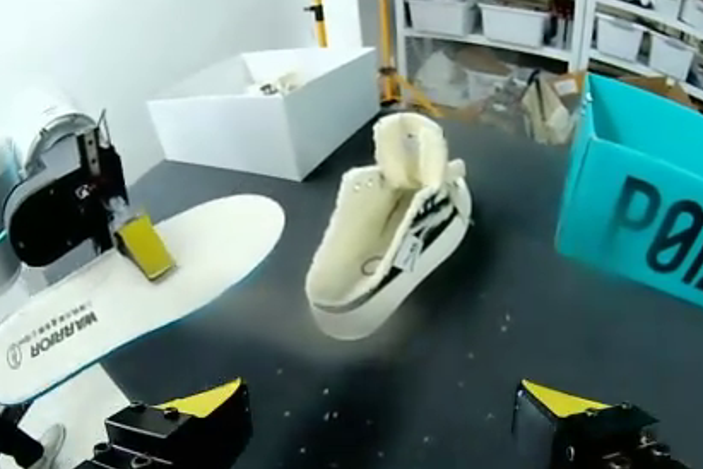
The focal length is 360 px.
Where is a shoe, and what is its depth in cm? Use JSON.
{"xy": [380, 219], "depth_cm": 40.0}
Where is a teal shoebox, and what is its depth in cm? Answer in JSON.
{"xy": [678, 206], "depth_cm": 27.2}
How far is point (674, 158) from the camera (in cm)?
44.2
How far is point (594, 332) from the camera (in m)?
0.32
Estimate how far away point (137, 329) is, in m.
0.16
